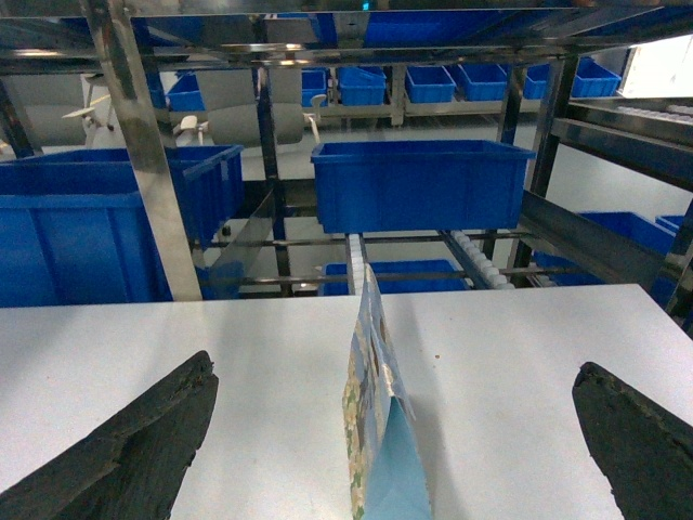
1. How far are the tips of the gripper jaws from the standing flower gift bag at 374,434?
18.9cm
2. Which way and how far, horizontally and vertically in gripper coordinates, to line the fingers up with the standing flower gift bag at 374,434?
0.1cm right and 15.6cm down
